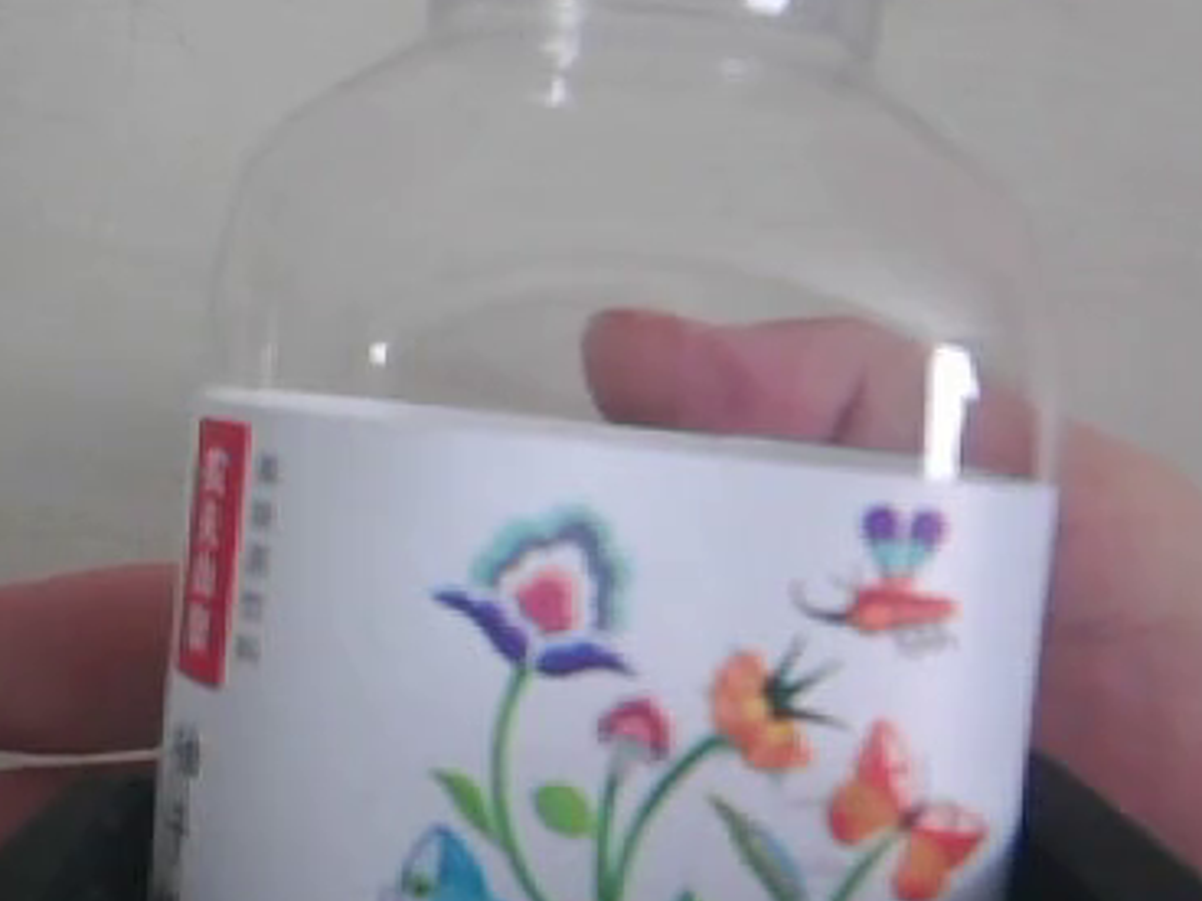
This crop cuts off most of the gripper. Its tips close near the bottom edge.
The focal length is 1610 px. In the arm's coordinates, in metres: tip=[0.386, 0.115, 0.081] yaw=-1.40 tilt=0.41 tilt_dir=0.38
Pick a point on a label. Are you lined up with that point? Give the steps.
Label: at (612, 798)
Spot straight below the gripper: (561, 891)
Offset right in the picture ≈ 0.004 m
Offset up in the picture ≈ 0.013 m
Picture right, in the arm's axes = (cos(yaw), sin(yaw)) = (cos(-1.40), sin(-1.40)) = (0.170, -0.985)
Picture up, in the arm's axes = (-sin(yaw), cos(yaw)) = (0.985, 0.170)
Move = offset right × picture right + offset up × picture up = 0.004 × (0.170, -0.985) + 0.013 × (0.985, 0.170) = (0.013, -0.002) m
Target = tip + move = (0.386, 0.115) + (0.013, -0.002) = (0.399, 0.113) m
Distance to move = √(0.013² + (-0.002)²) = 0.013 m
Lined up (within 0.02 m)? 0.013 < 0.02, so yes
